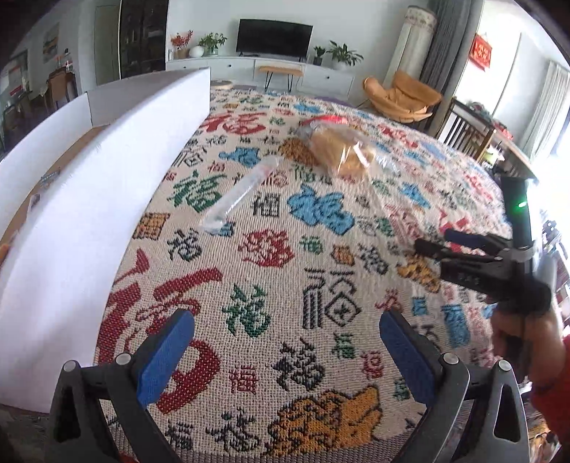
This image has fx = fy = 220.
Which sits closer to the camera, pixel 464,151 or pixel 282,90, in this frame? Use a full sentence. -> In this photo, of pixel 464,151 and pixel 282,90, the one closer to the camera is pixel 464,151.
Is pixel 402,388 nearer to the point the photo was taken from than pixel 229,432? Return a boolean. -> false
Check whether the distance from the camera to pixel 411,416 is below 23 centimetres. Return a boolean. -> true
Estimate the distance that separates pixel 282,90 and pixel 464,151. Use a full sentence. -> The Euclidean distance from pixel 282,90 to pixel 464,151 measures 210 centimetres.
